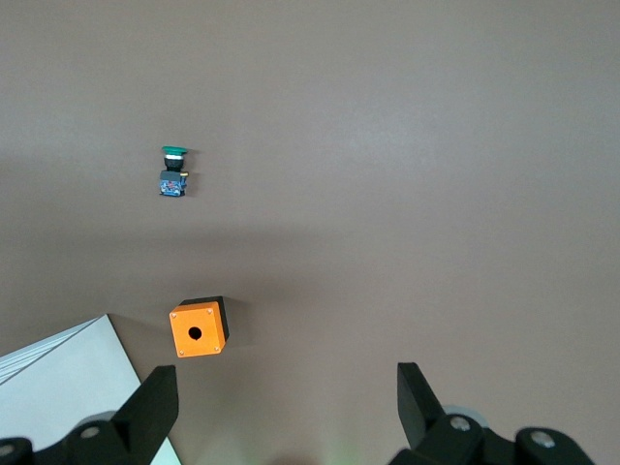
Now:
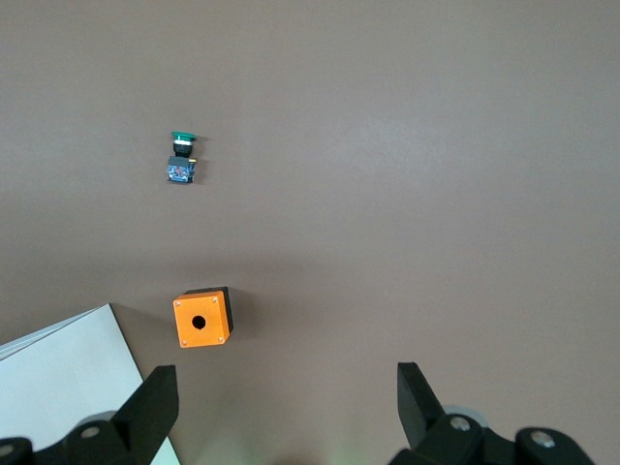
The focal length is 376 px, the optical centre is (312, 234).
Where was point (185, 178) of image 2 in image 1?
[177, 192]
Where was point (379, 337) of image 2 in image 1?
[370, 342]
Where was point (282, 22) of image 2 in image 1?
[270, 34]
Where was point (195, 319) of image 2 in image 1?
[191, 330]
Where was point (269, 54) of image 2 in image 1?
[258, 67]
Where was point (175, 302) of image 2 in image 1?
[171, 314]
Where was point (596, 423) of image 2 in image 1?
[578, 419]
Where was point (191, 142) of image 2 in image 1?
[182, 156]
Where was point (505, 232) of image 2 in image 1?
[492, 240]
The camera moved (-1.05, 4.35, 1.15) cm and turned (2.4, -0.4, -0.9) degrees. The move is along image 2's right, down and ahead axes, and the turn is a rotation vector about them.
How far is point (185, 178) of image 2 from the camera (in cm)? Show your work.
In image 1: (177, 192)
Lens distortion: small
Without the rotation = (177, 192) rotated by (-2.4, 0.4, 0.9) degrees = (181, 206)
Disparity in y = 206 − 178 = 28 px
Pixels from centre = 206 − 234 = -28 px
Depth = (focal length × move down − pixels from centre × move ahead) / disparity = (376 × 4.35 − (-28) × 1.15) / 28 = (1635.6 − (-32.2)) / 28 = 1667.8 / 28 = 59.6 cm
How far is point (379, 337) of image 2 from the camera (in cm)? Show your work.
In image 1: (370, 342)
Lens distortion: small
Without the rotation = (370, 342) rotated by (-2.4, 0.4, 0.9) degrees = (372, 360)
Disparity in y = 360 − 337 = 23 px
Pixels from centre = 360 − 234 = 126 px
Depth = (focal length × move down − pixels from centre × move ahead) / disparity = (376 × 4.35 − 126 × 1.15) / 23 = (1635.6 − 144.9) / 23 = 1490.7 / 23 = 64.8 cm
